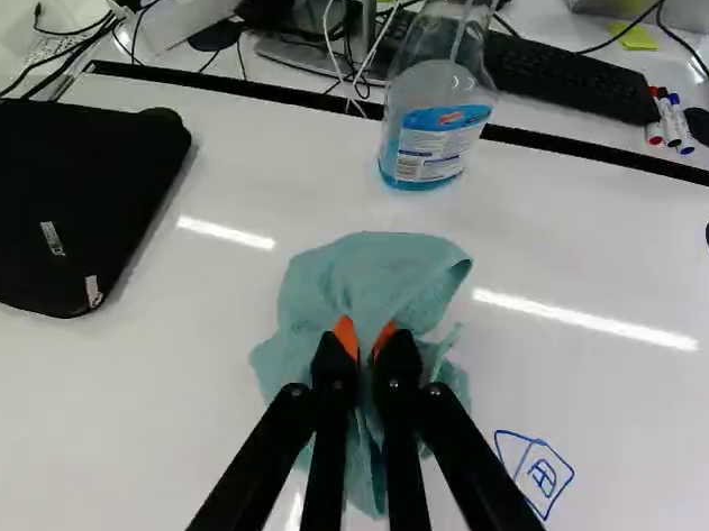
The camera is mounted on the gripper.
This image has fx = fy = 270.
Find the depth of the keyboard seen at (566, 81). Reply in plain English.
Seen from the camera, the keyboard seen at (566, 81) lies at a depth of 0.395 meters.
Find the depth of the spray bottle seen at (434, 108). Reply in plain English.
Seen from the camera, the spray bottle seen at (434, 108) lies at a depth of 0.252 meters.
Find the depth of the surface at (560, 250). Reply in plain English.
Seen from the camera, the surface at (560, 250) lies at a depth of 0.326 meters.
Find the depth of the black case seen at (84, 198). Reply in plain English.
Seen from the camera, the black case seen at (84, 198) lies at a depth of 0.295 meters.
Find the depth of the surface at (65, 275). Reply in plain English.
Seen from the camera, the surface at (65, 275) lies at a depth of 0.274 meters.
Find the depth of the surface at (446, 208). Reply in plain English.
Seen from the camera, the surface at (446, 208) lies at a depth of 0.349 meters.
